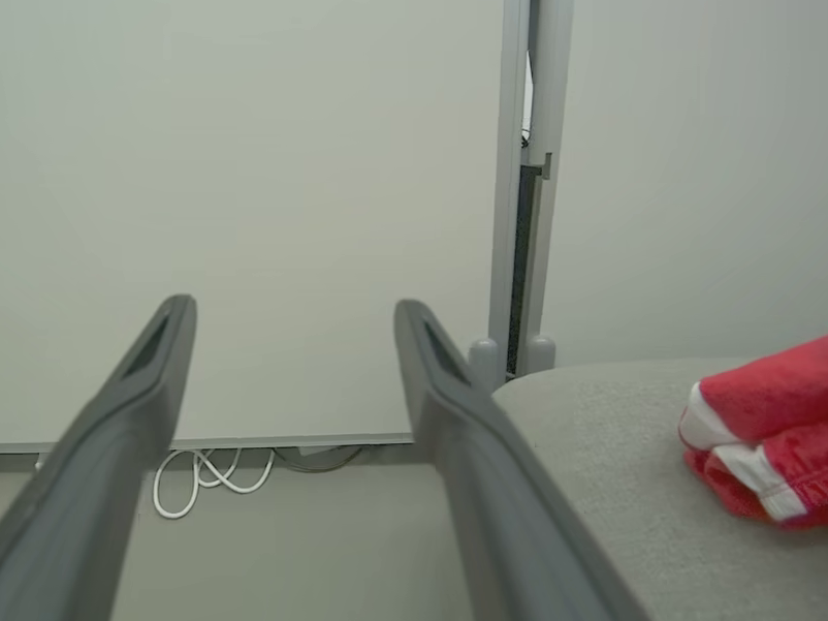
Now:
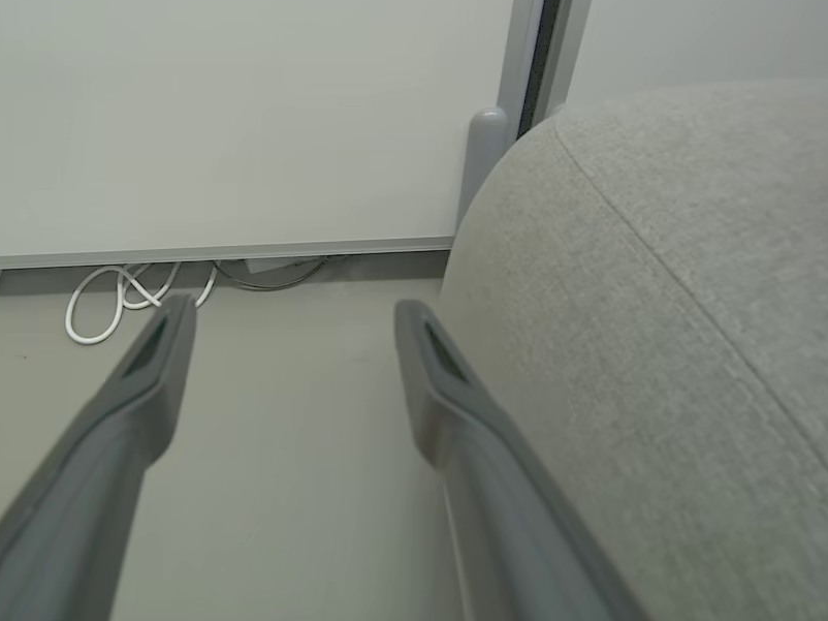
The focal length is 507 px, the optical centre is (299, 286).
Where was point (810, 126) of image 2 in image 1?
[631, 420]
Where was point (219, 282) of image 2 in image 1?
[276, 464]
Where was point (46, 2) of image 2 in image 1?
[173, 274]
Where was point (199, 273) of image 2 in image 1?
[260, 455]
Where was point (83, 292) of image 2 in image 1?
[165, 470]
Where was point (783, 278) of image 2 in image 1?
[588, 519]
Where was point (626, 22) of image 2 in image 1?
[573, 282]
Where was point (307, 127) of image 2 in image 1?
[348, 351]
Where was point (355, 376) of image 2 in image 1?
[390, 551]
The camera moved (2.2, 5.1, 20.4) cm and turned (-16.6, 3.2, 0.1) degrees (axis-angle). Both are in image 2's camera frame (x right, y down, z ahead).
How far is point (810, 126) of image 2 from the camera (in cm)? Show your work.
Match in image 1: (631, 420)
Lens distortion: too large to triangulate
Estimated depth ≈ 19.0 cm
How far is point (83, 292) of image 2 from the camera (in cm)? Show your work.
Match in image 1: (165, 470)
Lens distortion: small
With the camera's turn undone = (165, 470) rotated by (16.6, -3.2, -0.1) degrees = (143, 317)
Shift in x = 143 - 83 = 60 px
Pixels from centre = 143 - 299 = -156 px
Depth = (focal length × move right - pixels from centre × move ahead) / shift = (507 × 2.2 - (-156) × 20.4) / 60 = (1115.4 - (-3182.4)) / 60 = 4297.8 / 60 = 71.6 cm
